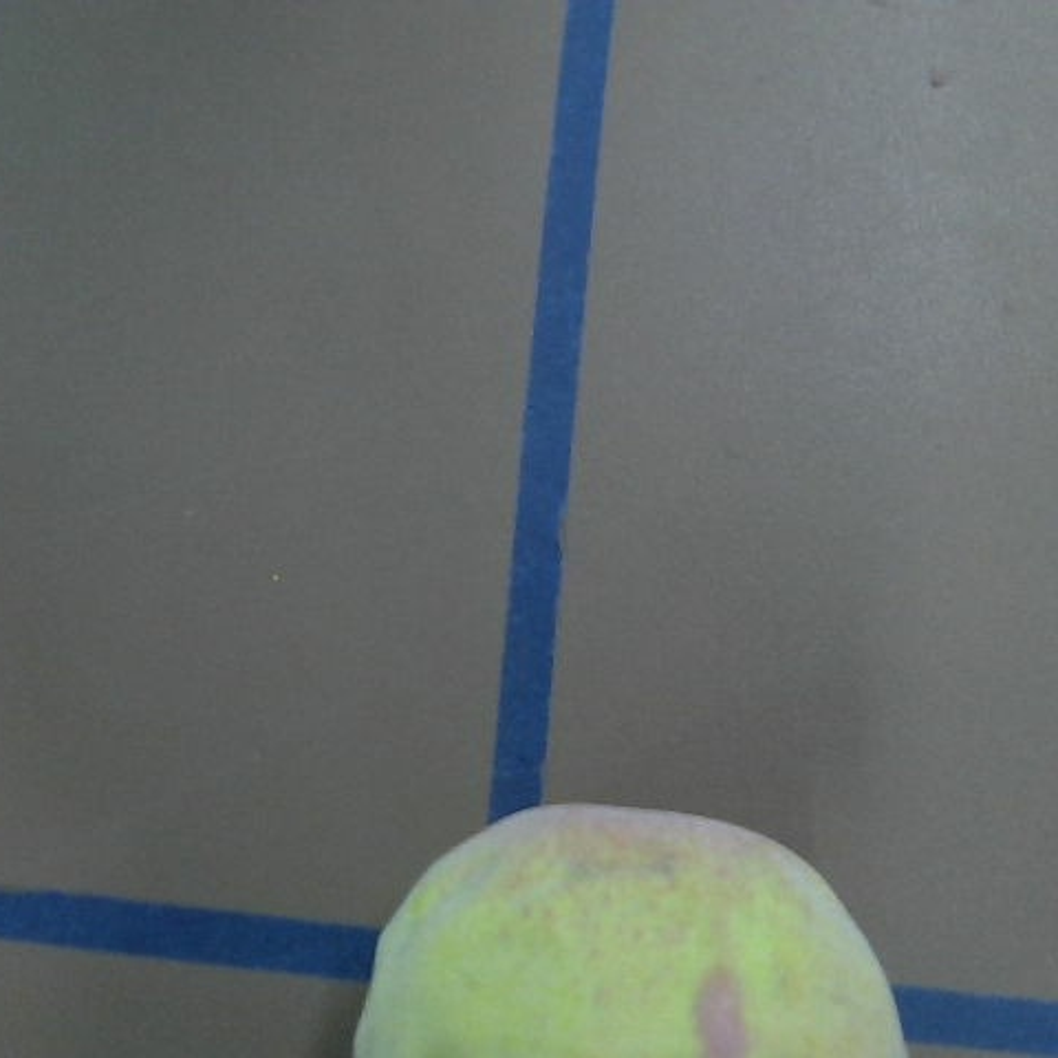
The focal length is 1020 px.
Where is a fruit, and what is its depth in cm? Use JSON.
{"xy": [585, 931], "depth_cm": 13.1}
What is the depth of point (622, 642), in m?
0.198
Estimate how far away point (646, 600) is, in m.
0.199
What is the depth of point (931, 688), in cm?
19.7
